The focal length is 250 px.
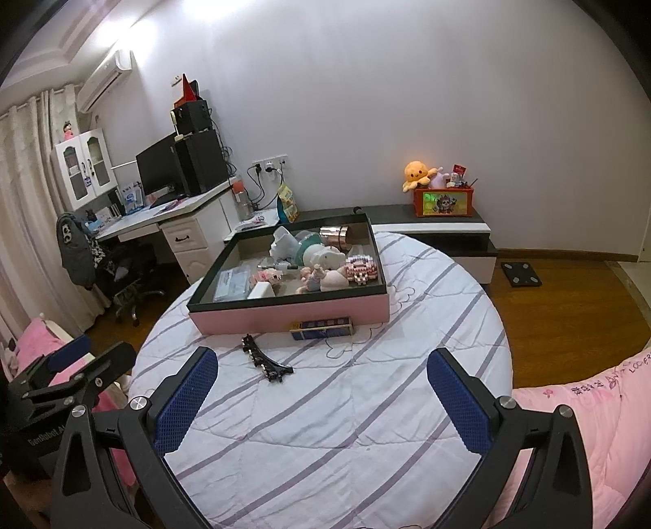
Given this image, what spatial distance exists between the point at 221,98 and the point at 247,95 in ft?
0.630

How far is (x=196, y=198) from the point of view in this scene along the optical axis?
1.228 meters

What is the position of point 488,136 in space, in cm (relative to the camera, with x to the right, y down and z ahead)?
(96.3, -82.0, 103.0)

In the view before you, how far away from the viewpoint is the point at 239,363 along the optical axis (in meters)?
0.294

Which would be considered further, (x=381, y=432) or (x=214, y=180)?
(x=214, y=180)

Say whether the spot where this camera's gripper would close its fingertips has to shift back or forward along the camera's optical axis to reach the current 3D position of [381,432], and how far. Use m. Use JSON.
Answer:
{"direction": "forward", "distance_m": 0.064}

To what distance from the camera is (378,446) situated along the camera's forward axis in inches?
7.18

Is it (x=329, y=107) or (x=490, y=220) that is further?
(x=490, y=220)

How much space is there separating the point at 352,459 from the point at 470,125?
1.562 metres

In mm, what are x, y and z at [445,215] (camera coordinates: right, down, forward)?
(660, -334, 1184)

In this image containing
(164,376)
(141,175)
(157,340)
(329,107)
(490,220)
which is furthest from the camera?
(141,175)

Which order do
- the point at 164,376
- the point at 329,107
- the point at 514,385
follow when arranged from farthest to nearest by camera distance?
the point at 329,107 → the point at 514,385 → the point at 164,376

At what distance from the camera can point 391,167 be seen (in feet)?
4.263

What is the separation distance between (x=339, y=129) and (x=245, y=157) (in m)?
0.626

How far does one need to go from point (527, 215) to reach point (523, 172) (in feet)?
0.994

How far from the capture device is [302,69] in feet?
3.438

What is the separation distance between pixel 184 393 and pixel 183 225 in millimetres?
1337

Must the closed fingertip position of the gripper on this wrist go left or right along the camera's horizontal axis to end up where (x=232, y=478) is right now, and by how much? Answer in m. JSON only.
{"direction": "left", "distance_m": 0.083}

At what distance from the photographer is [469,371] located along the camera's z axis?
0.714 feet

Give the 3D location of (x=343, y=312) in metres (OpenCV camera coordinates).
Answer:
(0.028, 0.041, 0.303)

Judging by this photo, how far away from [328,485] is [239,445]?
9.6 cm

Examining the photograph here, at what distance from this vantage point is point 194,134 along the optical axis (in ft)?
3.643

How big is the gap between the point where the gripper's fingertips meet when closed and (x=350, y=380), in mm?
142

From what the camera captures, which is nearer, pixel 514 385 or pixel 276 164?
pixel 514 385

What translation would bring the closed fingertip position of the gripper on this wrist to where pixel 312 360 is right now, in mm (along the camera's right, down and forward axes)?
(-11, 58, 153)

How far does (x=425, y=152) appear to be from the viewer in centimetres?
120.2

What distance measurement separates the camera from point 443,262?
381mm
